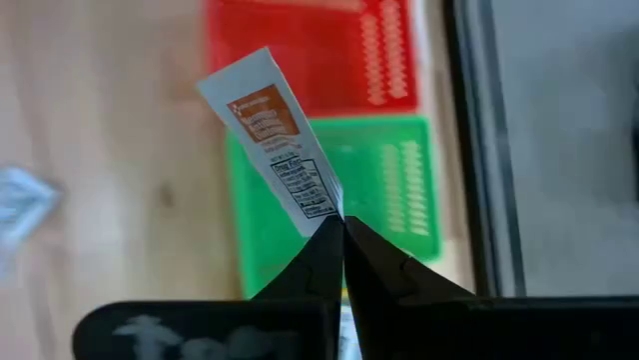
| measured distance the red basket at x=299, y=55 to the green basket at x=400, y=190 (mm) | 149 |
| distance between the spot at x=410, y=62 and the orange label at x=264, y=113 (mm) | 208 |
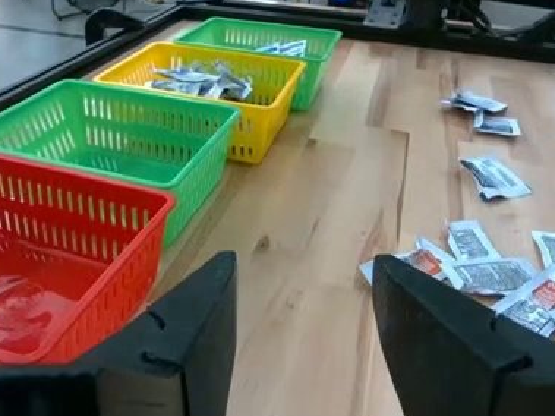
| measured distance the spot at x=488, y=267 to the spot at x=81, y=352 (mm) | 249 |
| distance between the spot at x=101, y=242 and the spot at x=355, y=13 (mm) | 652 |
